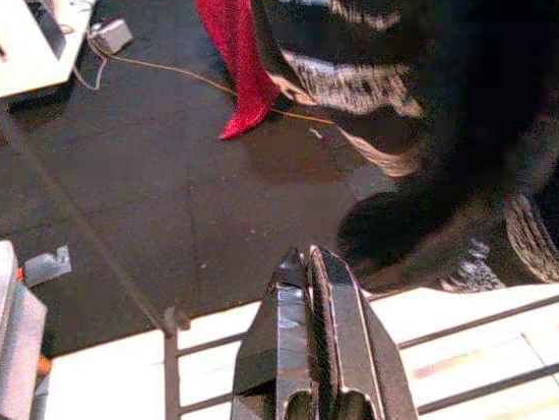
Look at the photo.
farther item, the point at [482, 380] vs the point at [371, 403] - The point at [482, 380].
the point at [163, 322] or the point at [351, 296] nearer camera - The point at [351, 296].
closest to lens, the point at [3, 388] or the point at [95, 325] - The point at [3, 388].
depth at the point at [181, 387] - 84.2 centimeters.
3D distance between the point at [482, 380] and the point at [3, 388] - 81.6 centimeters.
